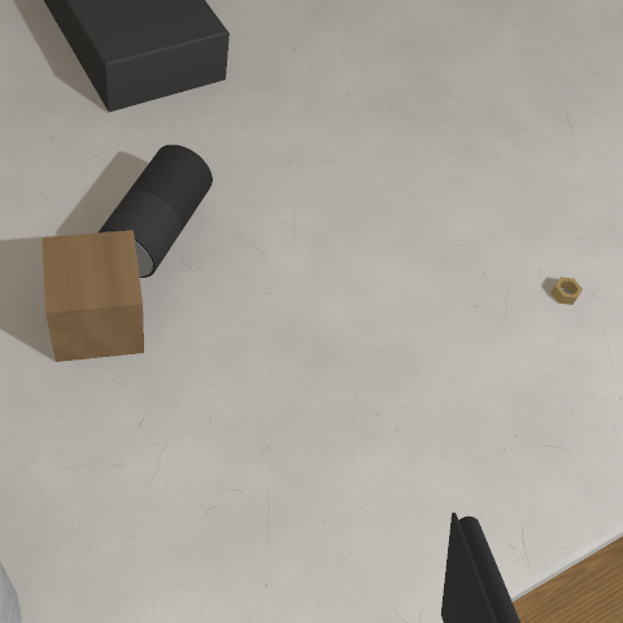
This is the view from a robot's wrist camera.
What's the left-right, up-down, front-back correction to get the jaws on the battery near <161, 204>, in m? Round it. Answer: left: 0.03 meters / up: 0.01 meters / forward: 0.20 meters
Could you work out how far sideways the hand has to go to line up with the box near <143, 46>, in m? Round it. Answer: left: 0.04 meters
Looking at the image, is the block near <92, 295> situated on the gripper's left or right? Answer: left
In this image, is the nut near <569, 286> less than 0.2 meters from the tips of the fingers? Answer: no
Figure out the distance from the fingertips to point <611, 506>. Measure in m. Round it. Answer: 0.21 meters
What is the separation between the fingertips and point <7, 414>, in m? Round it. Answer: 0.18 meters
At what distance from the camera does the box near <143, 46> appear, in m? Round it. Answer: 0.36 meters
